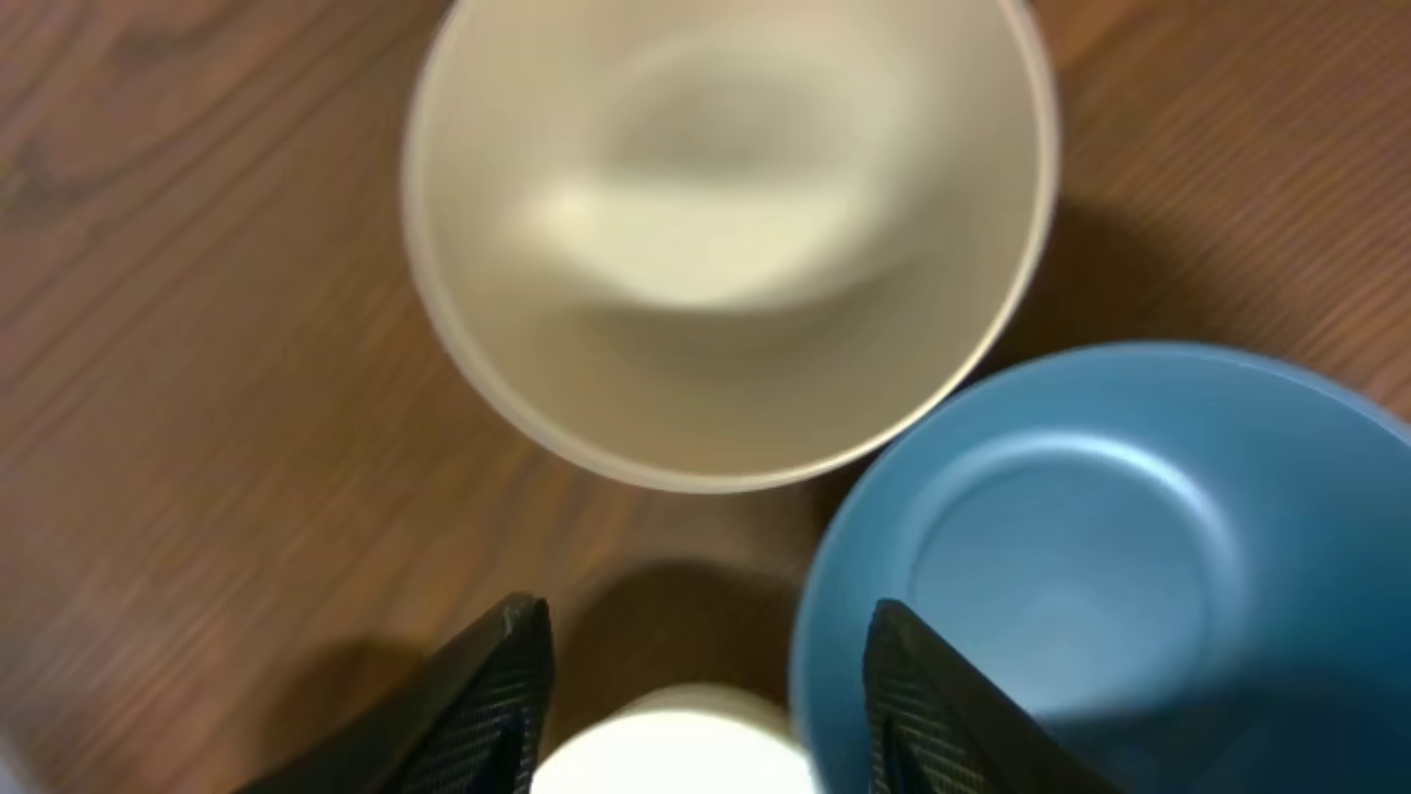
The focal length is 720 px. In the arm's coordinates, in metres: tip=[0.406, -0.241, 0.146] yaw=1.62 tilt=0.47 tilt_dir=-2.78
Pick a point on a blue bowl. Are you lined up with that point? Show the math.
Blue bowl: pixel (1134, 519)
Where the gripper would land: (769, 503)
Gap right in the image ≈ 0.117 m
Gap up in the image ≈ -0.002 m
Image right, in the arm's axes = (cos(yaw), sin(yaw)) = (cos(1.62), sin(1.62)) = (-0.049, 0.999)
Image up, in the arm's axes = (-sin(yaw), cos(yaw)) = (-0.999, -0.049)
Move = gap right × image right + gap up × image up = 0.117 × (-0.049, 0.999) + (-0.002) × (-0.999, -0.049) = (-0.004, 0.117) m
Target = tip + move = (0.406, -0.241) + (-0.004, 0.117) = (0.402, -0.124) m
Distance to move = √((-0.004)² + 0.117²) = 0.117 m
Lined up (within 0.02 m)? 0.117 ≥ 0.02, so no
